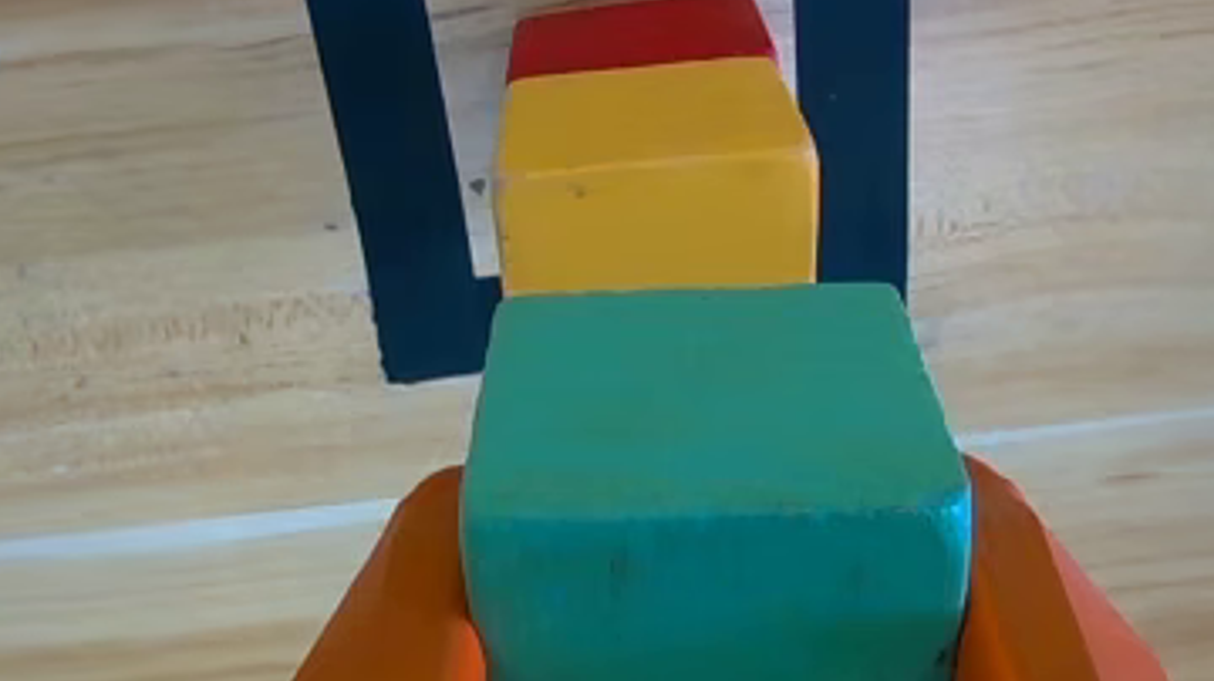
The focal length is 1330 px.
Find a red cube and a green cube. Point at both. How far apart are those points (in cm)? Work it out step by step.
Red cube: at (642, 32), depth ≈ 20.7 cm
Green cube: at (709, 534), depth ≈ 10.5 cm
Gap across the image ≈ 7.1 cm
Depth gap = 20.7 - 10.5 = 10.2 cm
Straight-line distance = √(gap across the image² + depth gap²) = √(7.1² + 10.2²) = 12.4 cm
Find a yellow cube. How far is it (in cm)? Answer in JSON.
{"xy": [659, 176], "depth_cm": 15.6}
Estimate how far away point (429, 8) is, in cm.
22.4
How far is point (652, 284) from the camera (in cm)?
16.3
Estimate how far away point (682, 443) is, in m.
0.110
